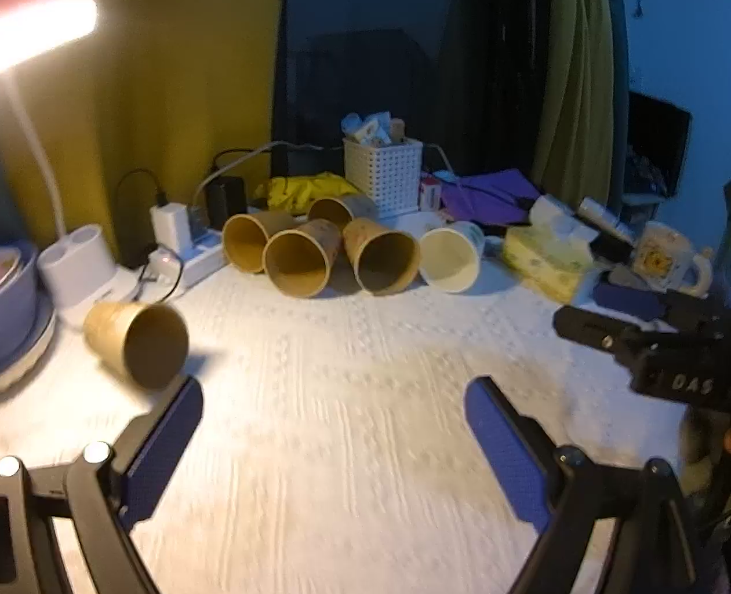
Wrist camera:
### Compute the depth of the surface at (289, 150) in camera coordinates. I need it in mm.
550 mm

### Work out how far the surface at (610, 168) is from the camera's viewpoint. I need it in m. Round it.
0.91 m

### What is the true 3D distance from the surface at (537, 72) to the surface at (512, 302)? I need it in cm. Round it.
92 cm

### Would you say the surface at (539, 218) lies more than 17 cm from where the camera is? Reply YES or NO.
YES

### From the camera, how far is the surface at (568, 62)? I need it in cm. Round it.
77 cm

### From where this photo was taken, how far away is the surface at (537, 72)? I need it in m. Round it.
0.85 m

